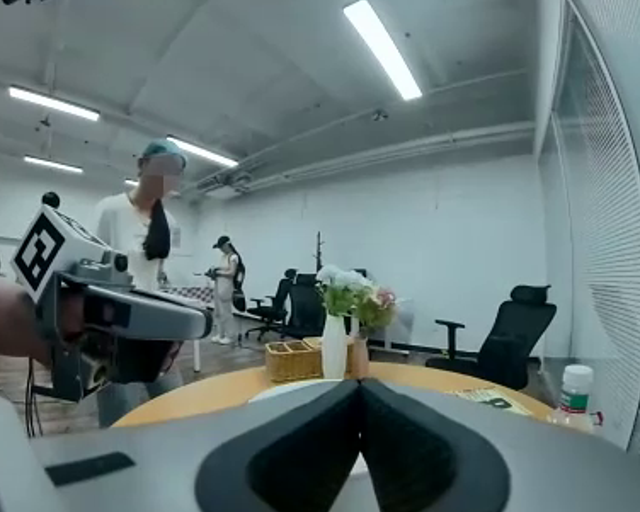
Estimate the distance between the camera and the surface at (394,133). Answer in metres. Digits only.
3.61
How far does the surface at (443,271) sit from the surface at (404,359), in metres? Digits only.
1.27
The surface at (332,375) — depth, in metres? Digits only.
0.72
